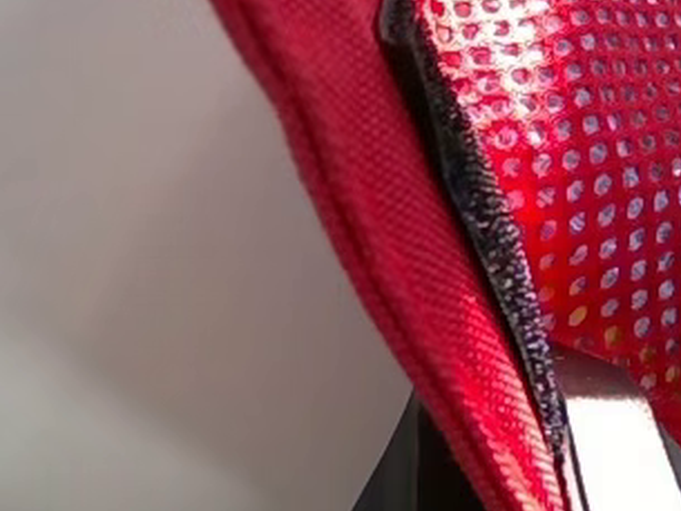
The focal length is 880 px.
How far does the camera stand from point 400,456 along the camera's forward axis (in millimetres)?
67

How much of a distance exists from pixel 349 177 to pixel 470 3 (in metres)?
0.06

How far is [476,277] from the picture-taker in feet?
0.21

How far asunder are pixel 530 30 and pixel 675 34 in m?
0.03

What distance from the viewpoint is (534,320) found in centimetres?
6.8

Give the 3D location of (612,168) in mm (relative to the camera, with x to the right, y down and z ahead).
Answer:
(33, -10, 104)

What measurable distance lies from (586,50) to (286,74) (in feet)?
0.20

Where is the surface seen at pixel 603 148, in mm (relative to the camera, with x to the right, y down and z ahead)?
(32, -13, 104)

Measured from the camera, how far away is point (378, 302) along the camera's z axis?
0.06 meters

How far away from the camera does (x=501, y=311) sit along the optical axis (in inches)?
2.59

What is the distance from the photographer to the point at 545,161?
0.331 feet

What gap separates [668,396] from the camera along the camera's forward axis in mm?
105

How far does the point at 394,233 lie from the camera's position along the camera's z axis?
0.198 ft

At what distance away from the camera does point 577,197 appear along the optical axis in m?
0.10

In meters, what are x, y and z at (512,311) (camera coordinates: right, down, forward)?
(0.013, 0.004, 0.066)
